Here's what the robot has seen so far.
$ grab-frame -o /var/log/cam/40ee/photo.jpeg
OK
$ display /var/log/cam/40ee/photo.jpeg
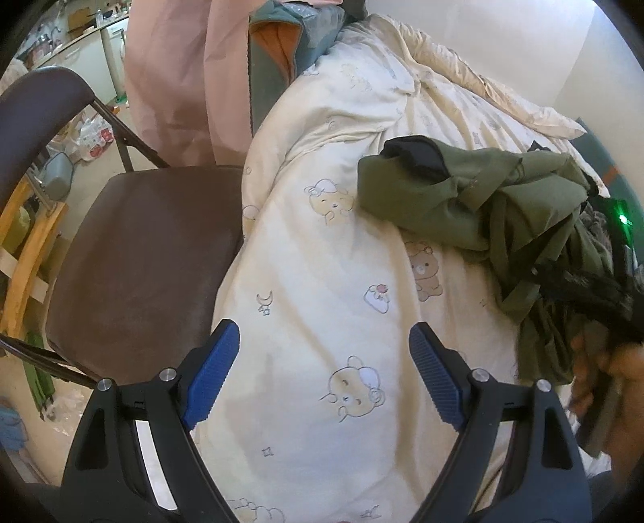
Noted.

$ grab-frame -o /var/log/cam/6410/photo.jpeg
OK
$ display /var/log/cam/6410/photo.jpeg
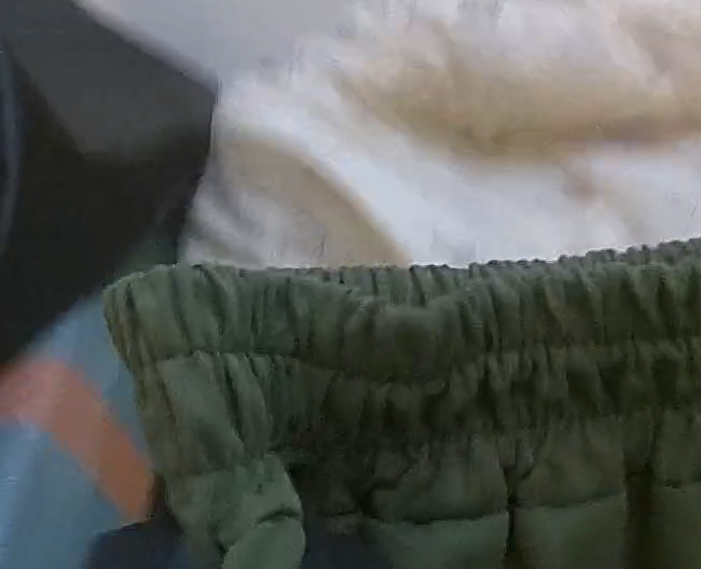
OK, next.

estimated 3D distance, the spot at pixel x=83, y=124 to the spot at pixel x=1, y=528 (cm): 29.7
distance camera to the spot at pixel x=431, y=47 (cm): 56.4
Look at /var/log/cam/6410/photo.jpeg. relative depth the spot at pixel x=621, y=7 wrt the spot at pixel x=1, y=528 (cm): 22.3
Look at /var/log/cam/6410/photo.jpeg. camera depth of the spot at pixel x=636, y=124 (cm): 51.2
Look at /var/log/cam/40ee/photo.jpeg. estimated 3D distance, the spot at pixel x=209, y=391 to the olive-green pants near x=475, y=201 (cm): 24.8
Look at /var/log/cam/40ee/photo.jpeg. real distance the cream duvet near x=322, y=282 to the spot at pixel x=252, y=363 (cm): 9.2
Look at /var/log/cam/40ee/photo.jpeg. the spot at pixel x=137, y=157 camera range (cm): 36.5
